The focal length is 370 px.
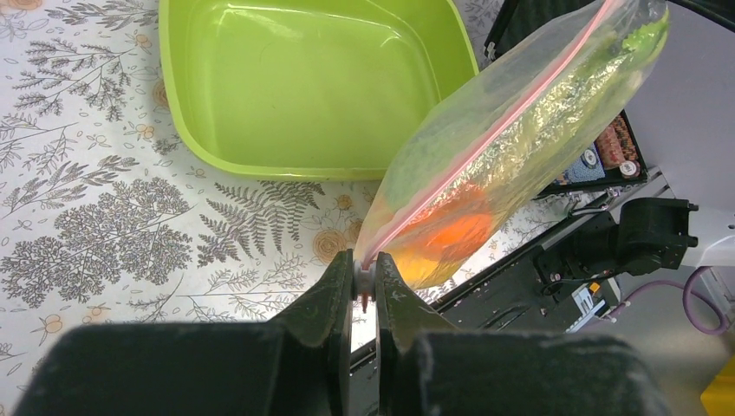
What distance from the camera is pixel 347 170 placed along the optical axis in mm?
364

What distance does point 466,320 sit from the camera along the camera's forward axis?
46.5 cm

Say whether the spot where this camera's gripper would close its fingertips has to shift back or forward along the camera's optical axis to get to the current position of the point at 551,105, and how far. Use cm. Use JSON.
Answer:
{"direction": "forward", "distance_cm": 2.3}

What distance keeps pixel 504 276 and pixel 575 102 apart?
0.364 metres

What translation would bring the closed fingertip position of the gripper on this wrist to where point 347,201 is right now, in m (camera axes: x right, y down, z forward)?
(-0.023, -0.031, 0.298)

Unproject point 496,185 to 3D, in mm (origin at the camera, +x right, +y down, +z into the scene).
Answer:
(59, -12, 174)

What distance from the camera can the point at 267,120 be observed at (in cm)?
43.0

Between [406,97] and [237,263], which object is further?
[406,97]

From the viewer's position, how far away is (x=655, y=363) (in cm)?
57.1

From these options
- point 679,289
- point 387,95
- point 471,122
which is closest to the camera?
point 471,122

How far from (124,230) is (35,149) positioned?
0.350 feet

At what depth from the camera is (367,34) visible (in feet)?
1.714

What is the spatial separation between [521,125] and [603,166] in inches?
21.99

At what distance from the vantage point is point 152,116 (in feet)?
1.264

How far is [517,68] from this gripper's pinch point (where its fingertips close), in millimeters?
126

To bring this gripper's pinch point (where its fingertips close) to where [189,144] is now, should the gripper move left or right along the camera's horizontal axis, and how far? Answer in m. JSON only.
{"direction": "left", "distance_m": 0.151}

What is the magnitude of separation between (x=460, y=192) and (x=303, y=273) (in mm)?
275

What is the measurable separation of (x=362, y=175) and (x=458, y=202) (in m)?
0.220

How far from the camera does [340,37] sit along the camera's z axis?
504 mm

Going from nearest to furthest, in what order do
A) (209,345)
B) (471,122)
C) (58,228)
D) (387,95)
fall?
(209,345) < (471,122) < (58,228) < (387,95)

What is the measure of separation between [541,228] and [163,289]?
0.503 meters

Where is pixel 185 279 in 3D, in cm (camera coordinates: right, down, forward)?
(-17.7, 6.5, 35.8)

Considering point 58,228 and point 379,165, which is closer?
point 58,228

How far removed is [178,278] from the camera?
0.355 m

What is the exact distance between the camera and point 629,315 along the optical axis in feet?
1.894

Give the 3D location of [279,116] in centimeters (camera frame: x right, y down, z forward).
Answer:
(-10.6, -11.2, 43.7)

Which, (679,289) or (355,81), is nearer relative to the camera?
(355,81)
